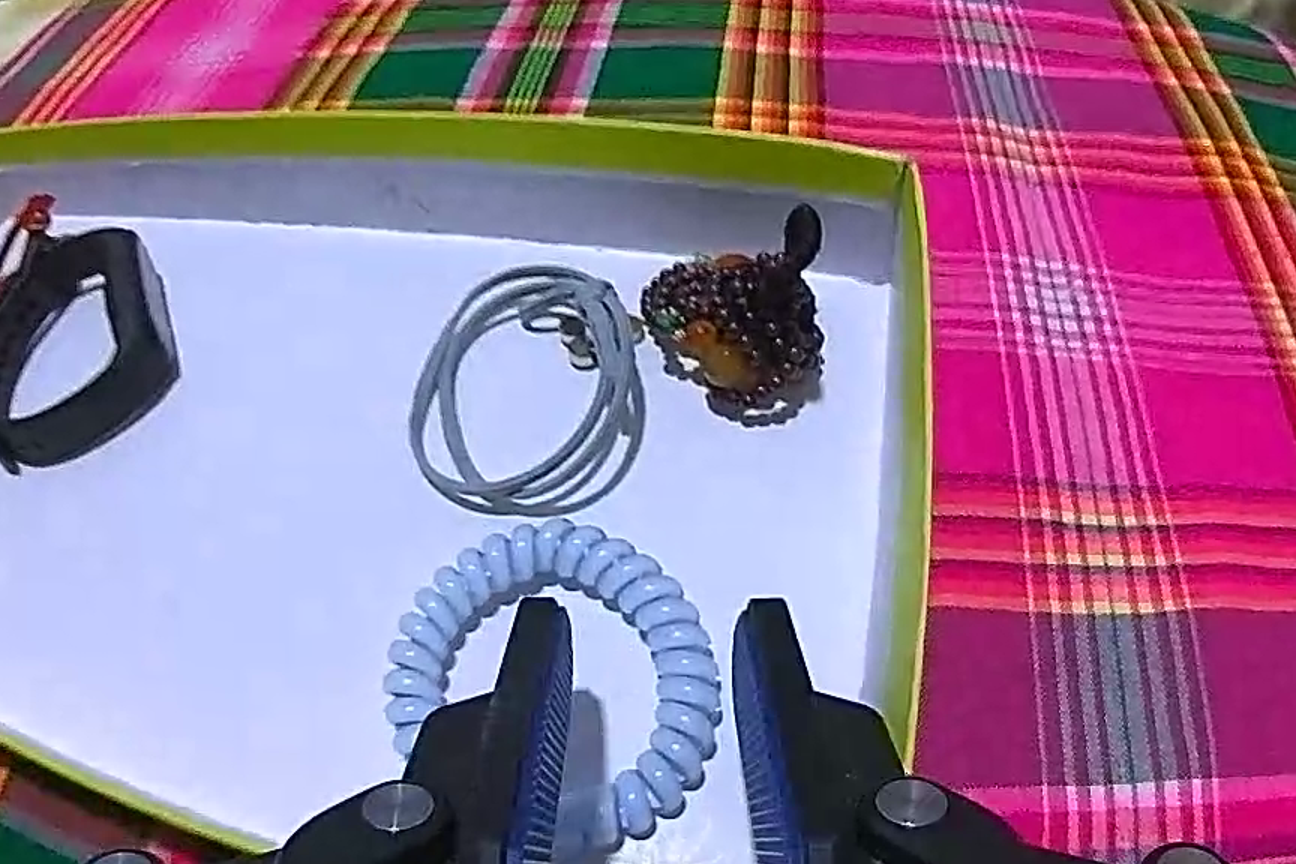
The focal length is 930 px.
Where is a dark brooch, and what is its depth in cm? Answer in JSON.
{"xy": [729, 321], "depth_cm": 17.1}
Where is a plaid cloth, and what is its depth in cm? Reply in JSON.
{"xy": [1271, 585], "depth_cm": 14.7}
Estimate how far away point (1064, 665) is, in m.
0.143
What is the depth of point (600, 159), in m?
0.197
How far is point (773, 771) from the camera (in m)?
0.089
